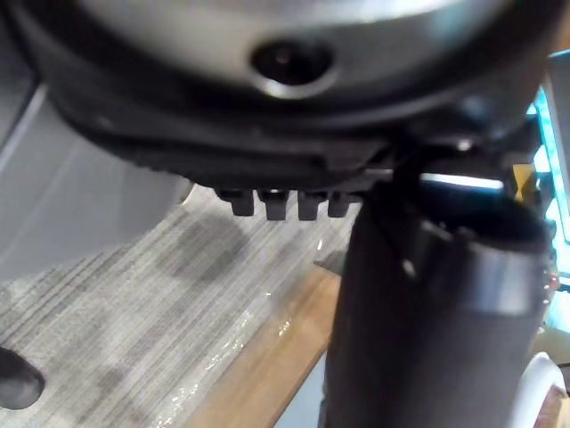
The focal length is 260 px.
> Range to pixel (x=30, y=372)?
The camera is 47 cm from pixel (x=30, y=372).
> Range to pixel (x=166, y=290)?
The camera is 60 cm from pixel (x=166, y=290).
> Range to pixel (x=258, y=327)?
The camera is 68 cm from pixel (x=258, y=327).
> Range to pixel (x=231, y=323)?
The camera is 71 cm from pixel (x=231, y=323).
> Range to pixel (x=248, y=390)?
The camera is 58 cm from pixel (x=248, y=390).
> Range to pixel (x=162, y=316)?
The camera is 61 cm from pixel (x=162, y=316).
